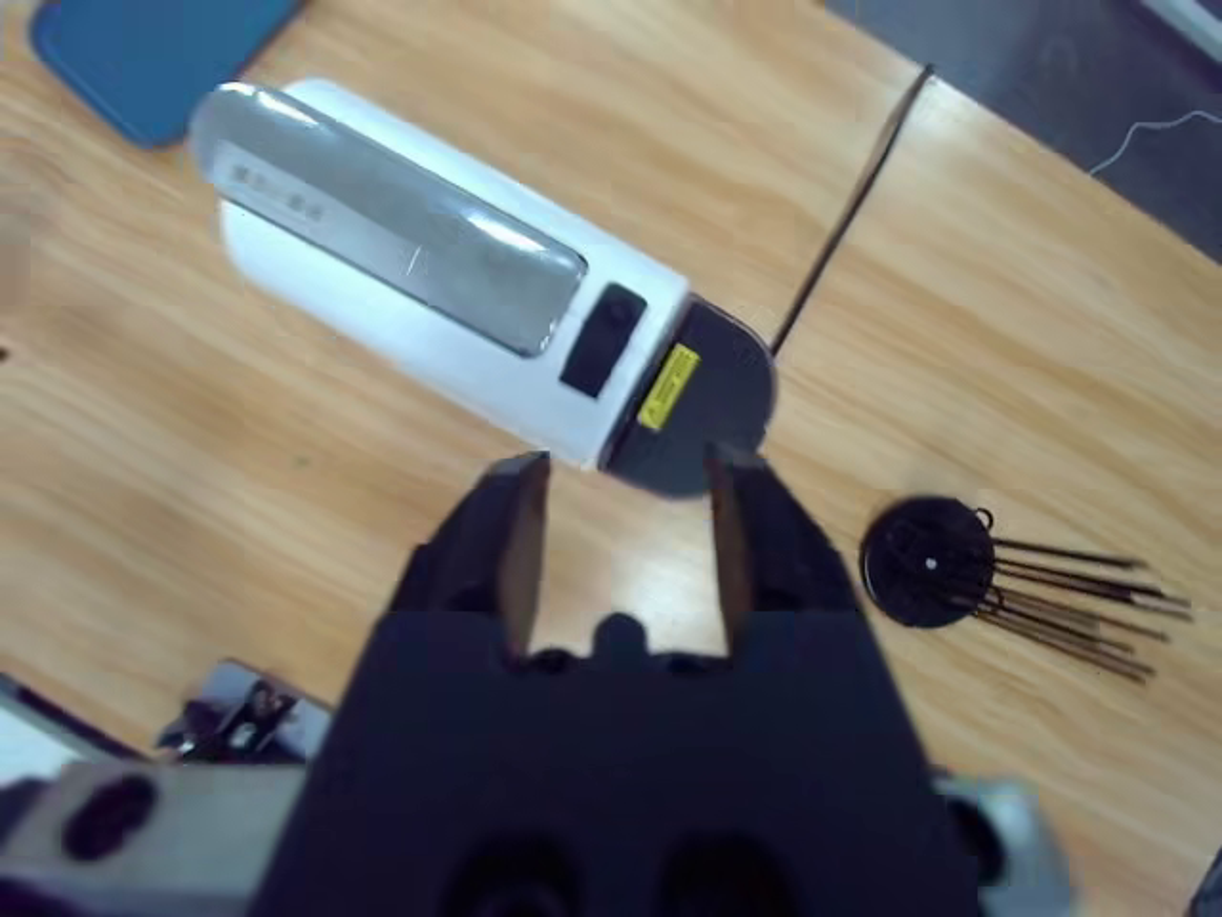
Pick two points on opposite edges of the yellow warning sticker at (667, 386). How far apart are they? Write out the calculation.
Actual span ≈ 4.5 cm
Endpoints: (645, 426), (689, 350)
Span in pixels = √((689 - 645)² + (426 - 350)²) = 88 px
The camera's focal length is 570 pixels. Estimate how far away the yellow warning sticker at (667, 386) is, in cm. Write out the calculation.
Depth = focal length · actual span / span in pixels = 570 · 4.5 / 88 = 29.1 cm
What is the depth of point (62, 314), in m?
0.43
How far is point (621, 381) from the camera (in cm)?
24.0
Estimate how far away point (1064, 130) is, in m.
1.22
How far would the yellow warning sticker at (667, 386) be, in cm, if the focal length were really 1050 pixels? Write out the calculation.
Depth = focal length · actual span / span in pixels = 1050 · 4.5 / 88 = 53.7 cm
